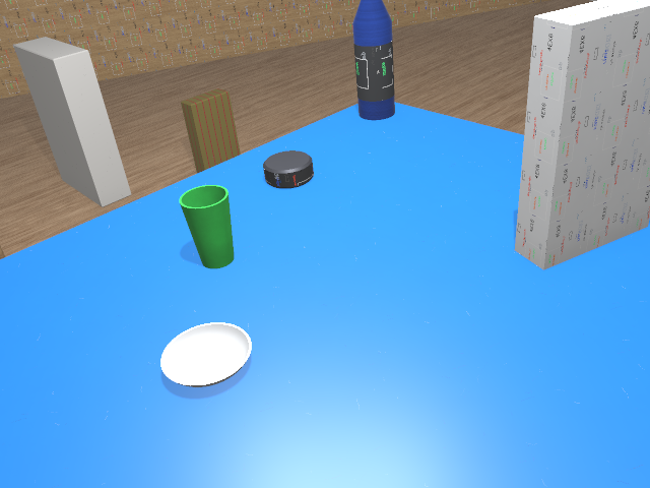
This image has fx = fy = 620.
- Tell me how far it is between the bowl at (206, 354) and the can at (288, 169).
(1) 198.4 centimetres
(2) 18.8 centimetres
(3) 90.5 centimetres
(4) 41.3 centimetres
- 4
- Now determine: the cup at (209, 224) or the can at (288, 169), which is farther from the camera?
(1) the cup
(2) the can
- 2
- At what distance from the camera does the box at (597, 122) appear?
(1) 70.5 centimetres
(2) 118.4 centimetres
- 1
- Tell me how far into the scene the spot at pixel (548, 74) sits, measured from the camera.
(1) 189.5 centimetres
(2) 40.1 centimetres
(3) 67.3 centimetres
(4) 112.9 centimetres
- 3
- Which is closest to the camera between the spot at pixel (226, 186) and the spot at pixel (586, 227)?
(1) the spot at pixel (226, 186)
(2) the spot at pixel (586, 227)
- 2
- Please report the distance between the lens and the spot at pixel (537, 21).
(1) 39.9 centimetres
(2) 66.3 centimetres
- 2
